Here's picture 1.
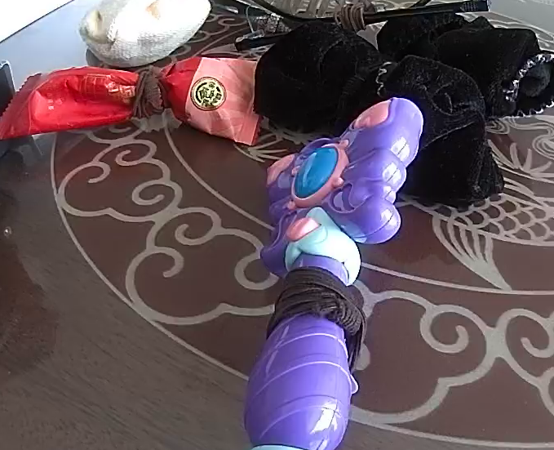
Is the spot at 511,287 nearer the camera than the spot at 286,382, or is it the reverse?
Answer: spot at 286,382
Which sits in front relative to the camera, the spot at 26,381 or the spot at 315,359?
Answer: spot at 315,359
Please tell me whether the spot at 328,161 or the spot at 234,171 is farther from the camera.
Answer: spot at 234,171
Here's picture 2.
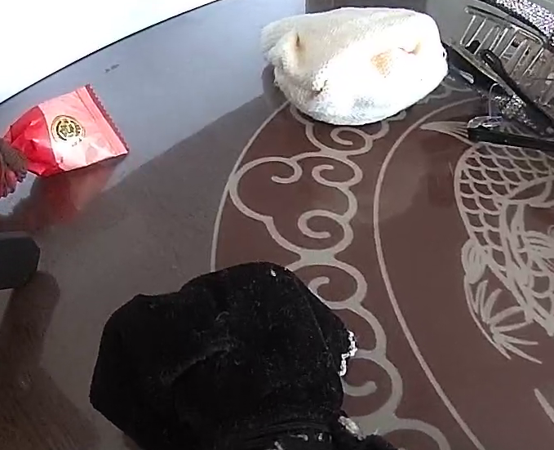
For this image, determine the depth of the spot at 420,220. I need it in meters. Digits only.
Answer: 0.167
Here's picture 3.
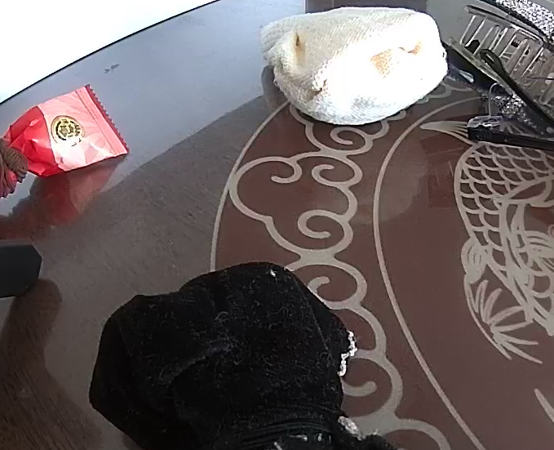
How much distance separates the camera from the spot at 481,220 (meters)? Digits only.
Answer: 0.166
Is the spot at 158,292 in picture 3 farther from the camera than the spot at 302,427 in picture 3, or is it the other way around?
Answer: spot at 158,292 in picture 3
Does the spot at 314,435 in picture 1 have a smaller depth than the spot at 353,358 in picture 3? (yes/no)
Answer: yes
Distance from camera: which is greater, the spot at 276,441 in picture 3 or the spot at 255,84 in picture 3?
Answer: spot at 255,84 in picture 3
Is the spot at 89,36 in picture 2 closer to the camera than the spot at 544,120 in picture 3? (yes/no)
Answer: no
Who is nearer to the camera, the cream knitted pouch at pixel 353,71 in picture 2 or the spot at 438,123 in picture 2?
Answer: cream knitted pouch at pixel 353,71 in picture 2
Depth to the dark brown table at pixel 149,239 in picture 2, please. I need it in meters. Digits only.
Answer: 0.166
